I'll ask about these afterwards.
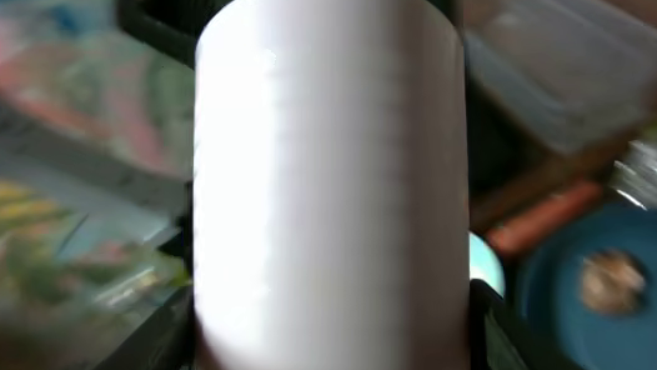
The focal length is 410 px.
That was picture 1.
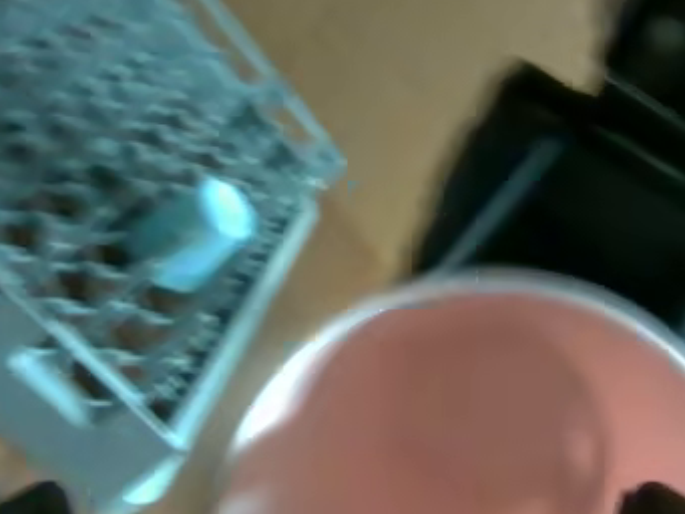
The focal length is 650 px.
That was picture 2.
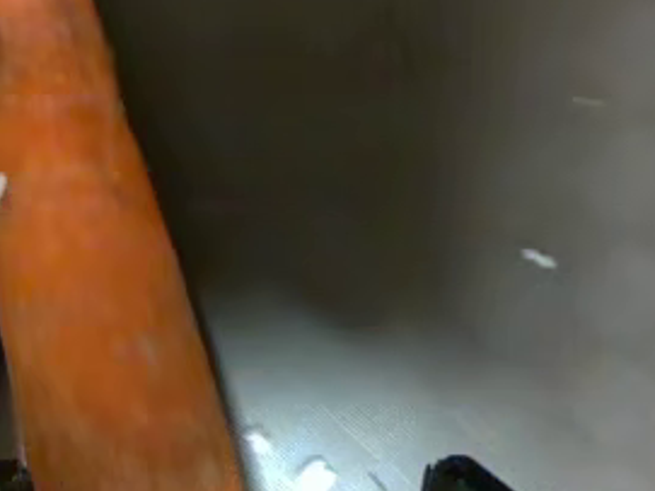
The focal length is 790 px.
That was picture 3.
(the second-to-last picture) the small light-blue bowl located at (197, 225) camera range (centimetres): 53
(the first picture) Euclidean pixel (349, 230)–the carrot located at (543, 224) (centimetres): 40
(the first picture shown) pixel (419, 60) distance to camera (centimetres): 8
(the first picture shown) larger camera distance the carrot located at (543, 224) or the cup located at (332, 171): carrot
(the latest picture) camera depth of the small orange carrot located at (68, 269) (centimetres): 9
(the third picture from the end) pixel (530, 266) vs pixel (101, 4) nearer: pixel (530, 266)
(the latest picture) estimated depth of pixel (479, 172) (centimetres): 11
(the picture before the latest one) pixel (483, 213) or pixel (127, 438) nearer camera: pixel (483, 213)
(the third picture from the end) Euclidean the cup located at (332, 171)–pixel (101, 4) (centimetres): 99
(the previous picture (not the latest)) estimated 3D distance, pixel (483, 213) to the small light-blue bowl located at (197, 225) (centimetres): 38
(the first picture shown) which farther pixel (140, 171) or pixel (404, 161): pixel (140, 171)
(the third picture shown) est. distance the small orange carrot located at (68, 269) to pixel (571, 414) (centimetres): 8
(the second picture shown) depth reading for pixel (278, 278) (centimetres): 71
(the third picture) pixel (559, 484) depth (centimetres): 13
